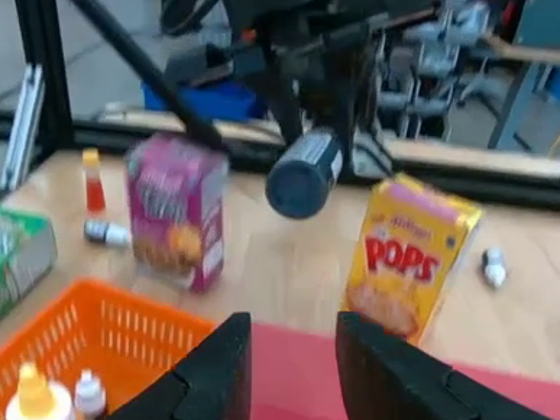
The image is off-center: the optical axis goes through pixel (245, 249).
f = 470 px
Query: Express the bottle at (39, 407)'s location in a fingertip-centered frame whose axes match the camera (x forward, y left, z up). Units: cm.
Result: (8.9, 9.9, -4.8)
